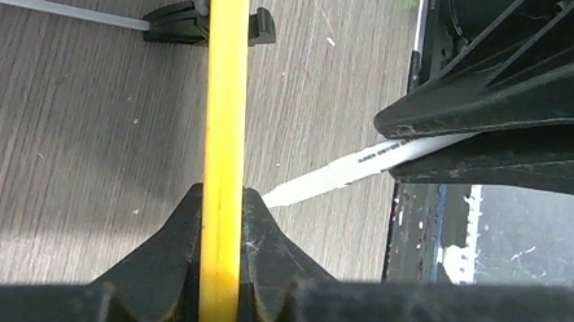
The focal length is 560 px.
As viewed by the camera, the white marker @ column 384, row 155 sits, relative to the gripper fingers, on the right.
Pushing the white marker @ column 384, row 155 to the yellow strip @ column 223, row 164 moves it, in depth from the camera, closer
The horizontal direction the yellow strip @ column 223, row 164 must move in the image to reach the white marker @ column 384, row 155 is right.
